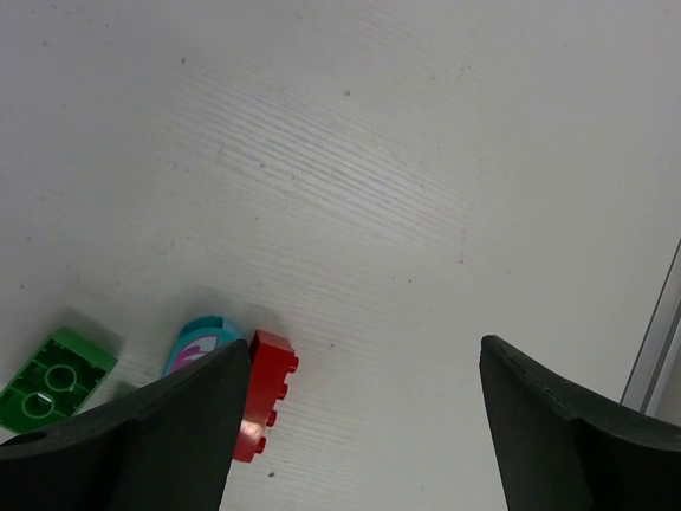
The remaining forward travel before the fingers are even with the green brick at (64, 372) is 32 mm.
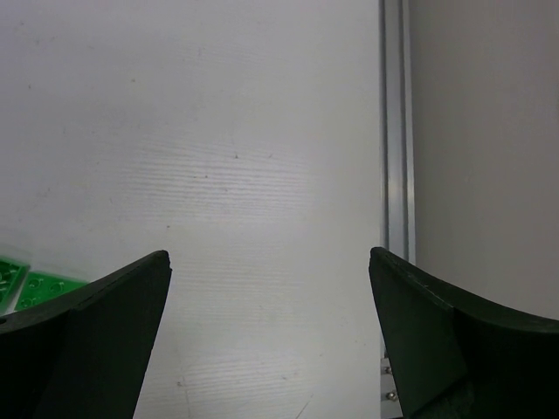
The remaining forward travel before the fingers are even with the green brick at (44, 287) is 51 mm.
